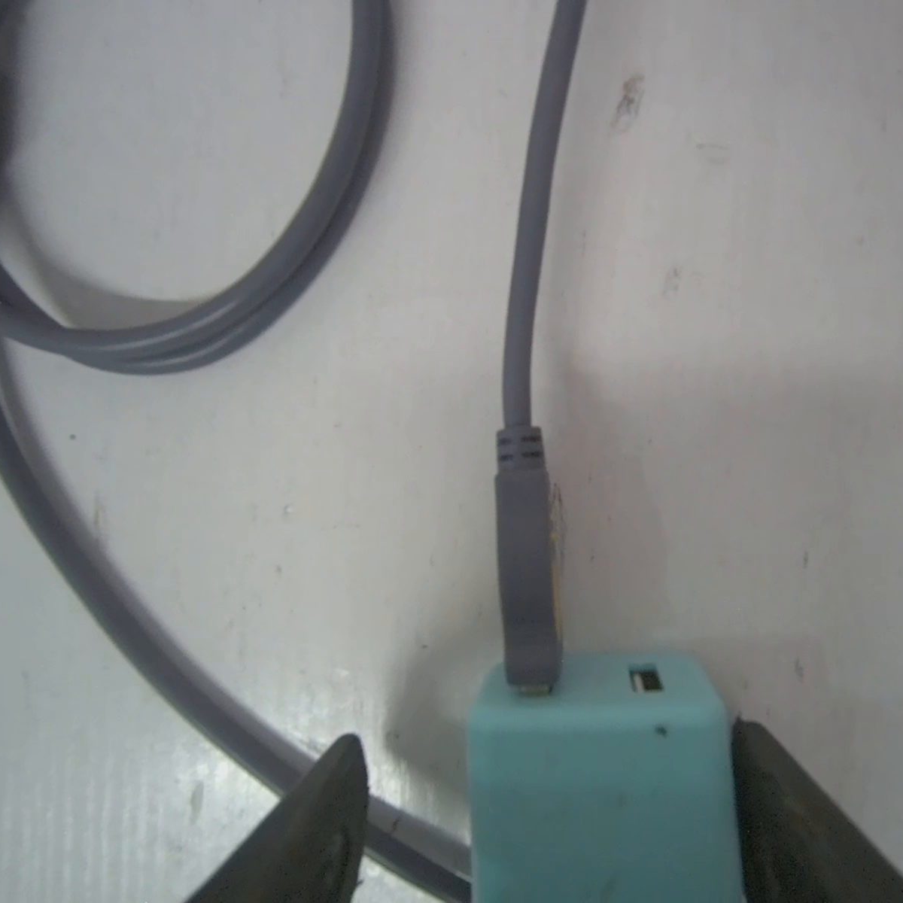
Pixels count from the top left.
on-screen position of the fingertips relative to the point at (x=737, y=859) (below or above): above
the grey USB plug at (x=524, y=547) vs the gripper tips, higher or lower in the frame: higher
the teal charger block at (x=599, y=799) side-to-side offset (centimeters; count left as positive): -0.9
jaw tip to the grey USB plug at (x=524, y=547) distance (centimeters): 4.2
